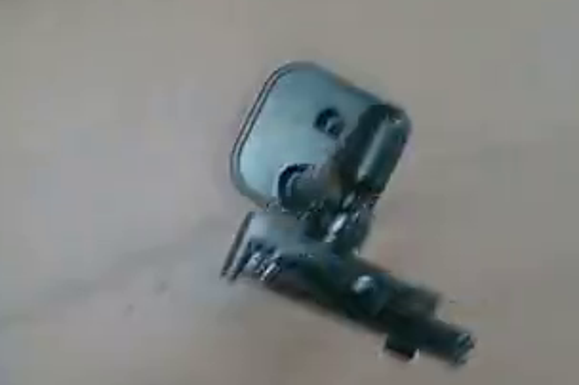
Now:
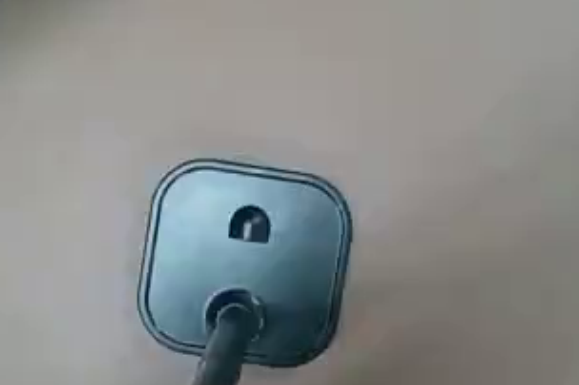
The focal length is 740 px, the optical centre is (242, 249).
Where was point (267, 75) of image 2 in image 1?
[372, 22]
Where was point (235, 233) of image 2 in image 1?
[319, 125]
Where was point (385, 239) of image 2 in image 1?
[420, 166]
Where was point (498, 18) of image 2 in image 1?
[546, 35]
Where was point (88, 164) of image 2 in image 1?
[223, 44]
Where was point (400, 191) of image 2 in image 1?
[441, 136]
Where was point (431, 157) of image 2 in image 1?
[470, 118]
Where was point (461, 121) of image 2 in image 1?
[499, 100]
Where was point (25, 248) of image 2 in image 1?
[157, 90]
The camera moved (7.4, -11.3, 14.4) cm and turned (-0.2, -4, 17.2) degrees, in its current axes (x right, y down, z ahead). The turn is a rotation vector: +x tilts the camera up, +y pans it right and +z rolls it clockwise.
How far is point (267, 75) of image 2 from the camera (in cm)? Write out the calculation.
In image 1: (372, 22)
Lens distortion: small
With the camera's turn undone = (372, 22) rotated by (0.2, 4, -17.2) degrees = (351, -20)
Disparity in y = -20 - 75 = -95 px
Pixels from centre = -20 - 249 = -269 px
Depth = (focal length × move down - pixels from centre × move ahead) / disparity = (740 × (-11.3) - (-269) × 14.4) / (-95) = (-8362 - (-3873.6)) / (-95) = -4488.4 / (-95) = 47.2 cm
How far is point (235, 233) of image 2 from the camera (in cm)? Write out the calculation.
In image 1: (319, 125)
Lens distortion: small
With the camera's turn undone = (319, 125) rotated by (0.2, 4, -17.2) degrees = (330, 96)
Disparity in y = 96 - 233 = -137 px
Pixels from centre = 96 - 249 = -153 px
Depth = (focal length × move down - pixels from centre × move ahead) / disparity = (740 × (-11.3) - (-153) × 14.4) / (-137) = (-8362 - (-2203.2)) / (-137) = -6158.8 / (-137) = 45.0 cm
